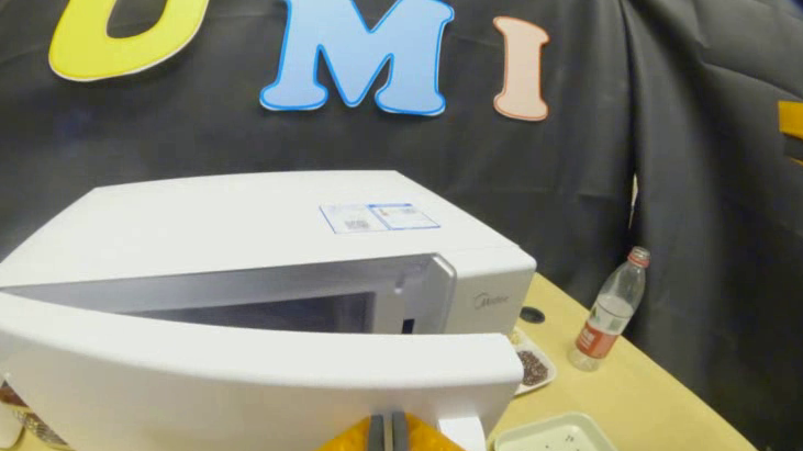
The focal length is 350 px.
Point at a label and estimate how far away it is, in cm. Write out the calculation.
Pixel: (374, 217)
Edges: (326, 219), (427, 216)
Size in pixels = sqrt((427 - 326)^2 + (219 - 216)^2) = 101 px
True size: about 9.0 cm
Distance from the camera = focal length * true size / size in pixels = 350 * 9.0 / 101 = 31.2 cm
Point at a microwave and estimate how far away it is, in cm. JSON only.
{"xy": [189, 338], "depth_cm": 12.3}
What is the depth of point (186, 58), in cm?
40.1
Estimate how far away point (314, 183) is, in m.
0.385
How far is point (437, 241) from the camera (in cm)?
25.7
